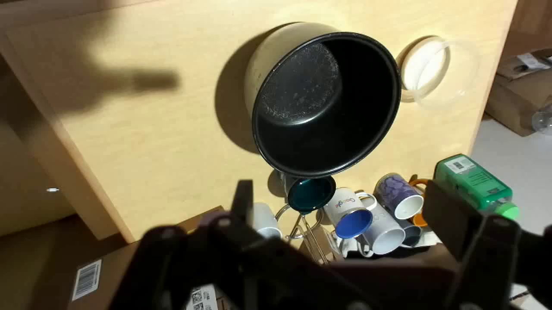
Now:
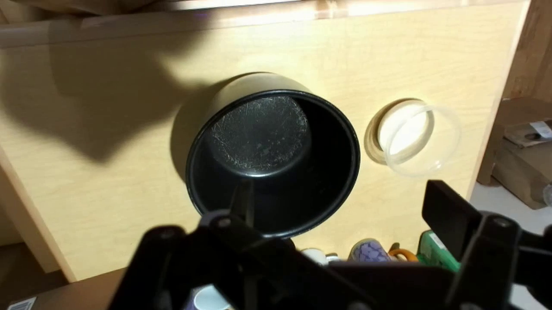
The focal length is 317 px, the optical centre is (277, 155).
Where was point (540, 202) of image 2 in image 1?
[528, 128]
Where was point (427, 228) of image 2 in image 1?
[442, 158]
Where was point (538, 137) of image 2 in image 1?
[525, 69]
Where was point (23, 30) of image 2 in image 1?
out of view
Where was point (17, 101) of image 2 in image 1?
[72, 73]
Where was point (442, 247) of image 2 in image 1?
[458, 172]
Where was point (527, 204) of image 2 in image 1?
[516, 132]
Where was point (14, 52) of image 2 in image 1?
[67, 23]
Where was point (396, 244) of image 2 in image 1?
[415, 176]
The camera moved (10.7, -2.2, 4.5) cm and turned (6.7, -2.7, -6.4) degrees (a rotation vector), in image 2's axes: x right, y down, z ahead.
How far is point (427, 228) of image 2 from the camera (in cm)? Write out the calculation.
Same point in image 1: (442, 158)
Lens distortion: small
With the camera's turn undone = (442, 158) rotated by (-6.7, 2.7, 6.4) degrees = (460, 216)
Disparity in x = 460 - 427 = 33 px
Pixels from centre = 460 - 277 = 183 px
Depth = (focal length · move right - pixels from centre · move ahead) / disparity = (317 · 10.7 - 183 · 4.5) / 33 = (3391.9 - 823.5) / 33 = 2568.4 / 33 = 77.8 cm
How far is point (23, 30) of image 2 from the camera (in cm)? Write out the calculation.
Same point in image 1: out of view, so can't triangulate
Estimated depth ≈ 42.5 cm
